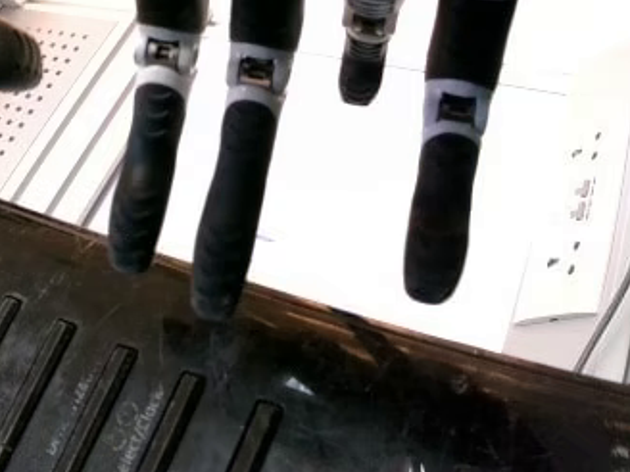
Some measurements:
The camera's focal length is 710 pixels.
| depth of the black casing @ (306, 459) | 14.3 cm |
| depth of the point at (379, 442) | 14.3 cm |
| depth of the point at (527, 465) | 13.4 cm |
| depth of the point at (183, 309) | 16.4 cm |
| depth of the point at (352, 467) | 14.1 cm |
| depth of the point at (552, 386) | 14.1 cm |
